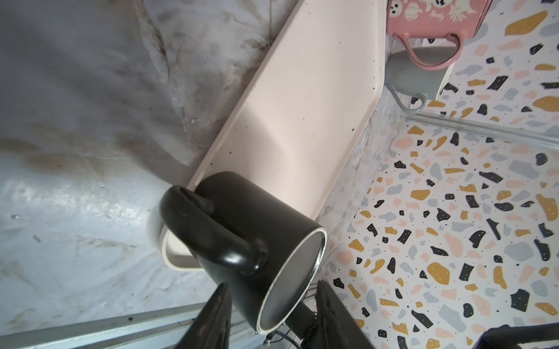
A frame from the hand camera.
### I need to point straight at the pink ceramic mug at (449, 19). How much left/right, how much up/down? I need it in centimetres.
23.8 cm right, 15.3 cm up

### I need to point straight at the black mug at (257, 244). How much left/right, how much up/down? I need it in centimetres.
1.0 cm left, 0.7 cm up

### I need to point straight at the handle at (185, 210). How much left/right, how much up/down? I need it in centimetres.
4.3 cm left, 3.4 cm up

